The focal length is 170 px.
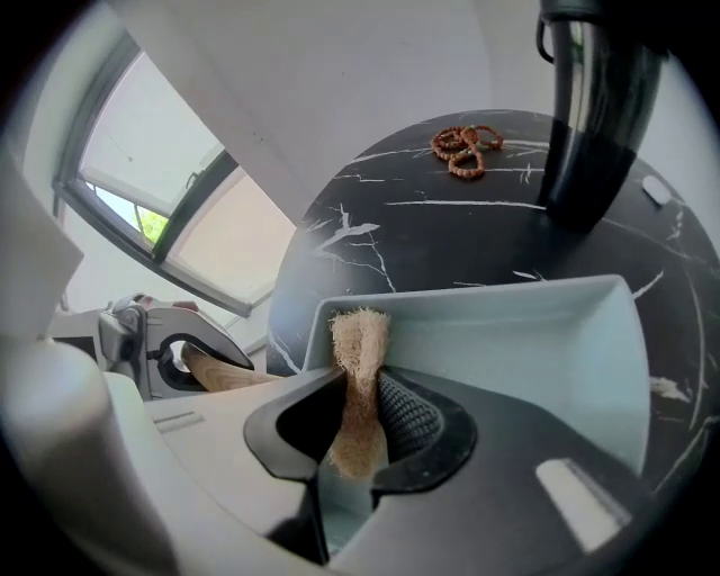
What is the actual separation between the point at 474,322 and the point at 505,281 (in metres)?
0.043

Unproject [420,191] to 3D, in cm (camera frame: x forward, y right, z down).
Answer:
(18.9, 7.3, -11.5)

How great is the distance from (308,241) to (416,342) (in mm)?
195

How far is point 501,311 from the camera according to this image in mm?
88

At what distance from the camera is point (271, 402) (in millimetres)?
57

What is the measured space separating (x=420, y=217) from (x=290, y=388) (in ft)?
0.600

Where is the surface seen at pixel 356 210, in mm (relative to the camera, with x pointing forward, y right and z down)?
(221, -7, -100)

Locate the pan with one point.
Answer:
(529, 350)

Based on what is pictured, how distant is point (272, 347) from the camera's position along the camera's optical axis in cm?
17.1

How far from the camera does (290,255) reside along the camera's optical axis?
0.778 ft

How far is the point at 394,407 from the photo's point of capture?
81mm

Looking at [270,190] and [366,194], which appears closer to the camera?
[366,194]

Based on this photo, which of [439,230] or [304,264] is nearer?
[439,230]

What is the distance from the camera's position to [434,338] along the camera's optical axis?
0.108m

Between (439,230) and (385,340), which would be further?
(439,230)

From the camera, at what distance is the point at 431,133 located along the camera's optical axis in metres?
0.268

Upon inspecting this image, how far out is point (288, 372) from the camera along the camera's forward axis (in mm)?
147

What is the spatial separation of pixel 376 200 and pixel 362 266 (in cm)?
10.6
